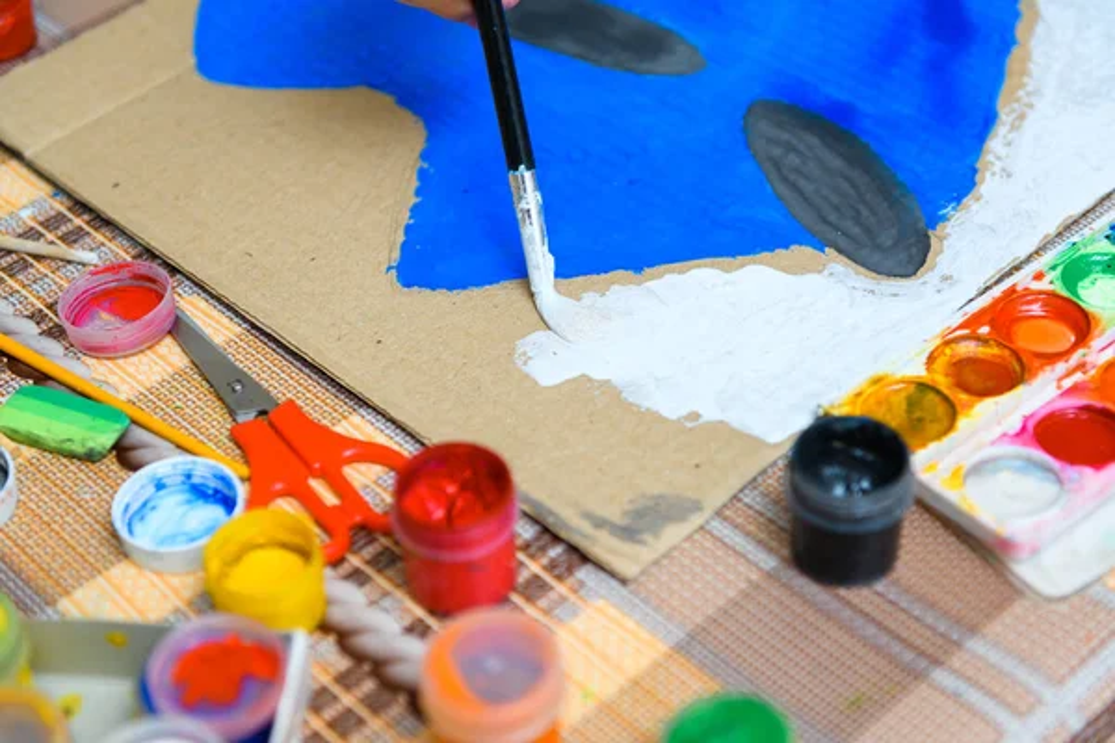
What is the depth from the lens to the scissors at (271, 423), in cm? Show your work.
Edge pixels: (173, 321), (399, 468)
Physical size across the view ≈ 8.2 cm
Apparent size = √((399 - 173)² + (468 - 321)²) = 270 px
Focal length ≈ 2550 px
Distance = focal length · physical size / apparent size = 2550 · 8.2 / 270 = 77.4 cm
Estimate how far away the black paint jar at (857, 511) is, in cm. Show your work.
Edge pixels: (848, 415), (848, 587)
Physical size across the view ≈ 4.9 cm
Apparent size = 587 - 415 = 172 px
Distance = focal length · physical size / apparent size = 2550 · 4.9 / 172 = 72.6 cm
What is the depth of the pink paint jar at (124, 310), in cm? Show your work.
Edge pixels: (57, 309), (177, 309)
Physical size across the view ≈ 3.9 cm
Apparent size = 177 - 57 = 120 px
Distance = focal length · physical size / apparent size = 2550 · 3.9 / 120 = 82.9 cm
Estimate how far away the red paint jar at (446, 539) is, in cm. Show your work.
Edge pixels: (451, 441), (451, 615)
Physical size across the view ≈ 5.0 cm
Apparent size = 615 - 441 = 174 px
Distance = focal length · physical size / apparent size = 2550 · 5.0 / 174 = 73.3 cm
